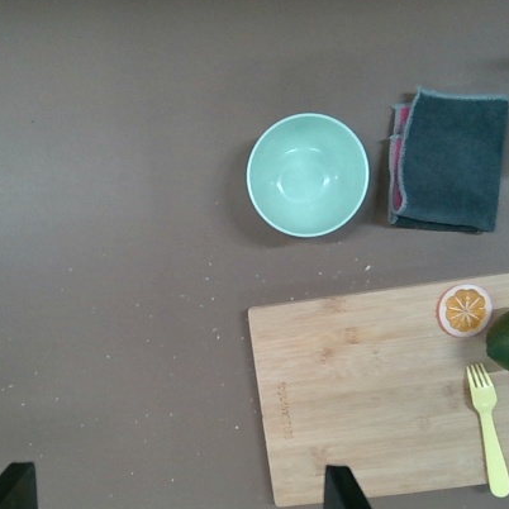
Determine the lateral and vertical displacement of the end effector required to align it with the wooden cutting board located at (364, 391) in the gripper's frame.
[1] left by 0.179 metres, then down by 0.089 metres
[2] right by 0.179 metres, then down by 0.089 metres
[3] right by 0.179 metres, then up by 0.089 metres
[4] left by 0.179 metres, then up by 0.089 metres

2

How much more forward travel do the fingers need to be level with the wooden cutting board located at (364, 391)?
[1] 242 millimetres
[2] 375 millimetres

2

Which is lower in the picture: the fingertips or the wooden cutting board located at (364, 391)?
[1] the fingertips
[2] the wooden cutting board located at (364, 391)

1

